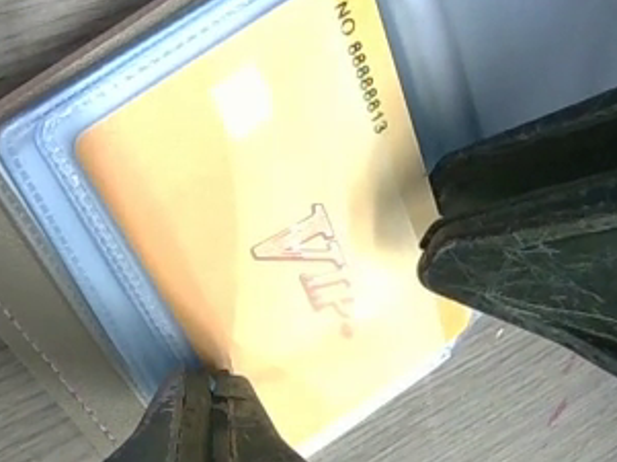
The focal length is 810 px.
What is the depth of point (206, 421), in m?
0.113
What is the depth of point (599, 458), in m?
0.246
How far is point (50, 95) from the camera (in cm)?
11.8
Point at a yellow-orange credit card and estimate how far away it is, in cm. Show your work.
Pixel: (261, 181)
Edges: (171, 305), (419, 150)
Size in pixels = √((419 − 171)² + (305 − 150)²) = 292 px
Real size ≈ 5.3 cm
Distance from the camera = focal length × real size / size in pixels = 810 × 5.3 / 292 = 14.7 cm
